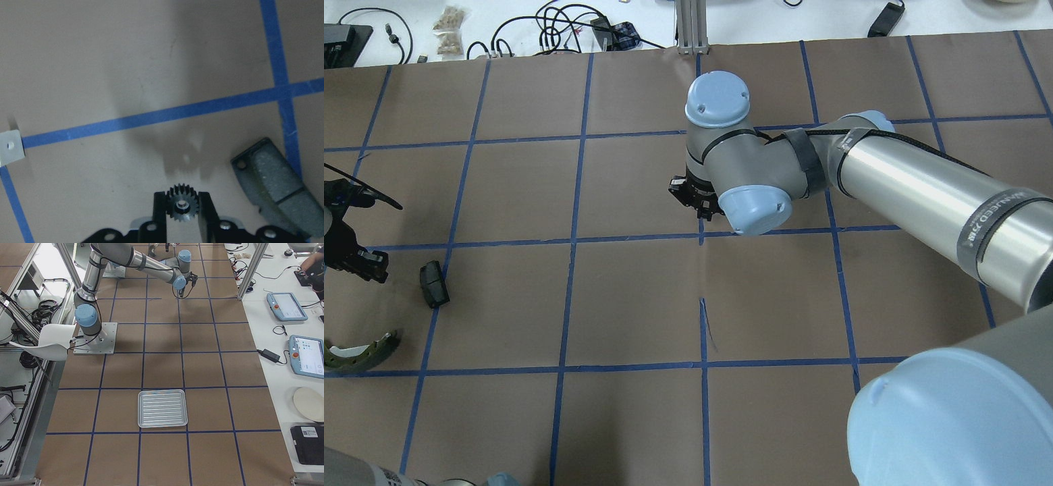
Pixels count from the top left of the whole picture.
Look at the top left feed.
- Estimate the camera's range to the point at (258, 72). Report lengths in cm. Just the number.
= 16.2
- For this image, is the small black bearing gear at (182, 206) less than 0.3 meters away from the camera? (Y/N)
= Y
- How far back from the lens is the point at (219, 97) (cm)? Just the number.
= 17.1
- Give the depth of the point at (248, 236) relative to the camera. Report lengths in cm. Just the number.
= 11.2
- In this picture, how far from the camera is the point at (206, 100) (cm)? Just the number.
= 17.2
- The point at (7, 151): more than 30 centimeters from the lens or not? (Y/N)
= N
